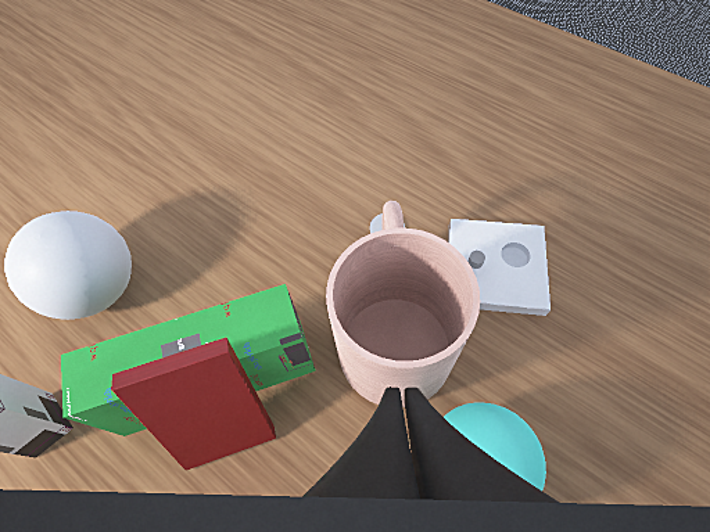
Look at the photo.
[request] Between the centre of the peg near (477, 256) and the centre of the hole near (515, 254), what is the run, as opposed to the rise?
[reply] 2.7 centimetres.
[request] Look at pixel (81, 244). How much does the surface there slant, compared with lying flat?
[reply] 38 deg.
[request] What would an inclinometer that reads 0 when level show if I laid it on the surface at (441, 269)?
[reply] 90 deg.
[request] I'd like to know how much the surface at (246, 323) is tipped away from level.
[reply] 0 deg.
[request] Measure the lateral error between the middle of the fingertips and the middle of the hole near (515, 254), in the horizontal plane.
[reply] 15.3 centimetres.
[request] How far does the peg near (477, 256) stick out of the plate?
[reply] 0.7 centimetres.
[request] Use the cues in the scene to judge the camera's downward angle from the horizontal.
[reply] 62 deg.
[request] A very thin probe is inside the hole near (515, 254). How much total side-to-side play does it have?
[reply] 1.9 centimetres.
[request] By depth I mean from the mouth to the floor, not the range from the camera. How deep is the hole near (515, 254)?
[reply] 0.6 centimetres.
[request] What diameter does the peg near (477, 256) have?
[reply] 1.0 centimetres.
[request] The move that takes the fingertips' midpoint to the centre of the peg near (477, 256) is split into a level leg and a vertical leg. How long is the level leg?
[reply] 13.5 centimetres.
